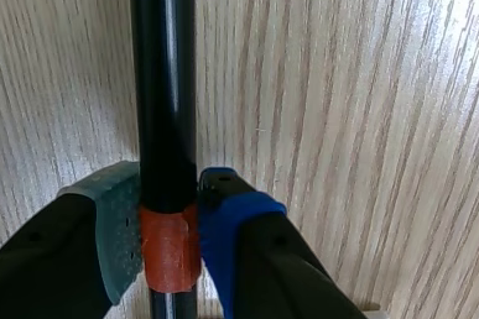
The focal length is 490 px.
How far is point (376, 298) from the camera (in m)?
0.153
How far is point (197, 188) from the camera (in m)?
0.102
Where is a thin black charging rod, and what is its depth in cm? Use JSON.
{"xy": [162, 24], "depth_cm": 8.2}
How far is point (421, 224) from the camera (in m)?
0.138
